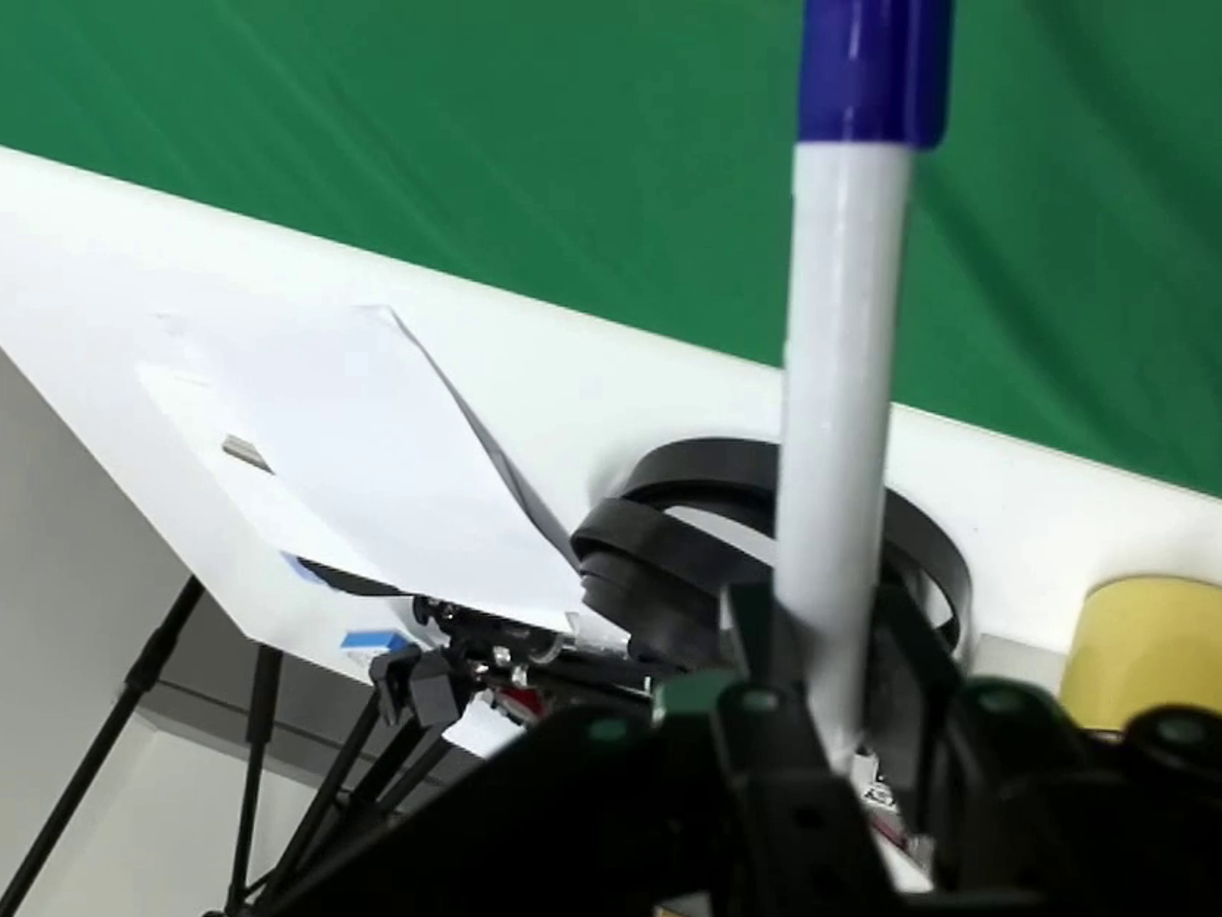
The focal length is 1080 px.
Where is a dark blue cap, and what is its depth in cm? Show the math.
Pixel: (857, 93)
Edge pixels: (802, 66), (947, 75)
Size in pixels = √((947 − 802)² + (75 − 66)²) = 145 px
True size ≈ 1.8 cm
Distance from the camera = focal length × true size / size in pixels = 1080 × 1.8 / 145 = 13.4 cm
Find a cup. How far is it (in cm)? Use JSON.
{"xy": [1177, 643], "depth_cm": 46.4}
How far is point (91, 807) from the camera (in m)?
1.756
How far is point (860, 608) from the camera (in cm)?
15.7
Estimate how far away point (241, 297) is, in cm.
58.5
